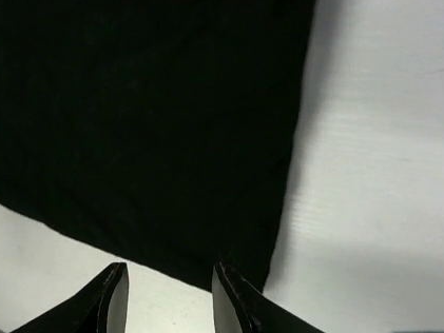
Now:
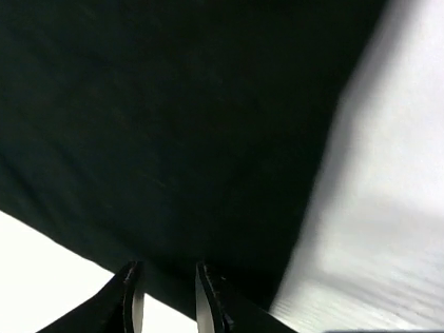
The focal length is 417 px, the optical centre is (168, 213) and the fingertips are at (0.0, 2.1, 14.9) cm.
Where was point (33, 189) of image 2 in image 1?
[102, 221]
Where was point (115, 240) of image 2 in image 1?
[166, 249]
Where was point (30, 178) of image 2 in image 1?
[99, 213]
